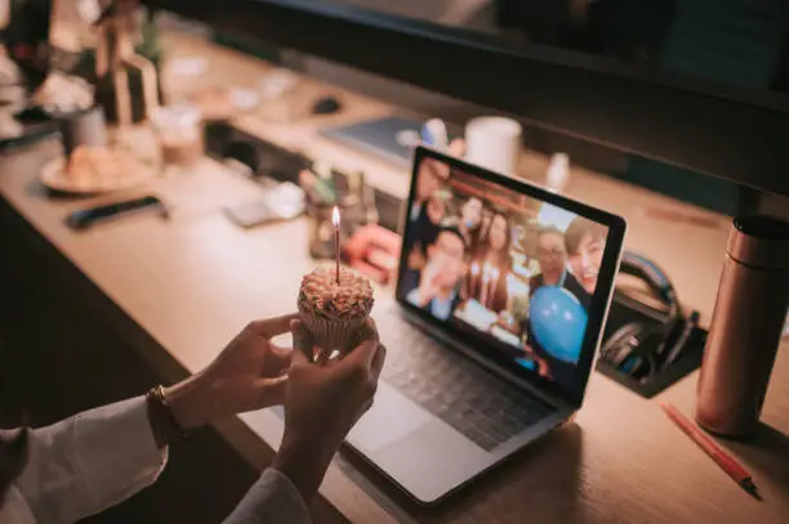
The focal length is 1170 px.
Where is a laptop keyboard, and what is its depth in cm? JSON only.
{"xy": [458, 389], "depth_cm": 122.3}
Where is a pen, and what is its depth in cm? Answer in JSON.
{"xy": [712, 449], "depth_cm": 114.7}
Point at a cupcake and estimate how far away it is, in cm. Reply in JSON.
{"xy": [334, 307], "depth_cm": 106.2}
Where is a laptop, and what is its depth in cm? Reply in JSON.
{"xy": [484, 323], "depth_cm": 126.0}
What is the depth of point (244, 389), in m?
1.15
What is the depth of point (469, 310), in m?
1.27
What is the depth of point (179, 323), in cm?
133.8
